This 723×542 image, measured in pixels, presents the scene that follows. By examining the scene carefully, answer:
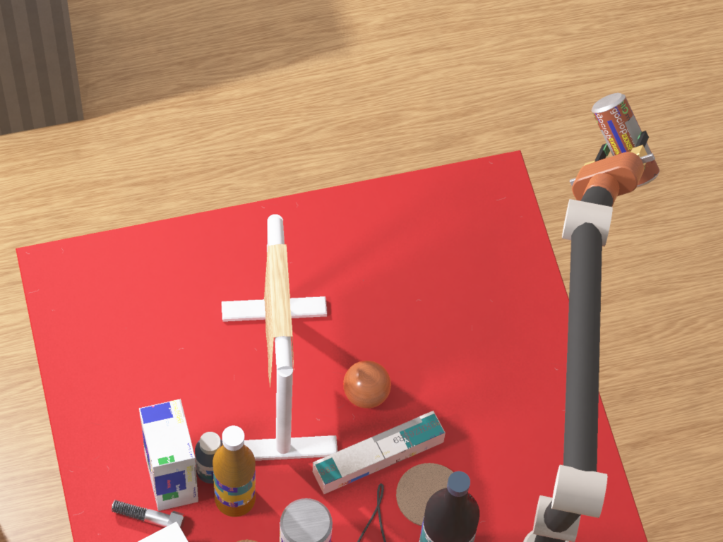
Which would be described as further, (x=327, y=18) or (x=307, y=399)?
(x=327, y=18)

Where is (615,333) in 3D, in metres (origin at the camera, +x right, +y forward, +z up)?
(0.506, 4.309, -0.125)

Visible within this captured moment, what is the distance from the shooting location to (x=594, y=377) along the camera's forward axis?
2.750 metres

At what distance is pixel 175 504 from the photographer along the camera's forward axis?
3164 millimetres

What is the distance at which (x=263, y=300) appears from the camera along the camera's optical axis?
3.322 m

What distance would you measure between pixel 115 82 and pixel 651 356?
4.110ft

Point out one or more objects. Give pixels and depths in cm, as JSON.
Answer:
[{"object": "bolt", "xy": [148, 514], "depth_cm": 313.9}, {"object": "ball", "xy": [367, 384], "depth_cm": 320.2}]

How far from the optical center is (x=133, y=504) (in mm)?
3172

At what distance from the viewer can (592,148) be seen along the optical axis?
14.784 feet

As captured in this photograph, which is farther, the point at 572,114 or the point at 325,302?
the point at 572,114

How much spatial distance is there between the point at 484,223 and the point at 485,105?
1.164 m

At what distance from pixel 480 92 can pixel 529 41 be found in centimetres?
17.1

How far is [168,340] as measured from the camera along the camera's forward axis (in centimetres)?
329.7

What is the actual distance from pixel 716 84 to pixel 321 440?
1725 millimetres

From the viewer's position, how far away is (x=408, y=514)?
3178mm

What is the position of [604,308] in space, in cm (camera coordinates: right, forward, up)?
(48.8, 433.4, -7.4)

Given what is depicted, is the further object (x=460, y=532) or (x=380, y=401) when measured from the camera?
(x=380, y=401)

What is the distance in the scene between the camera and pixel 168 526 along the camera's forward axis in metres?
3.077
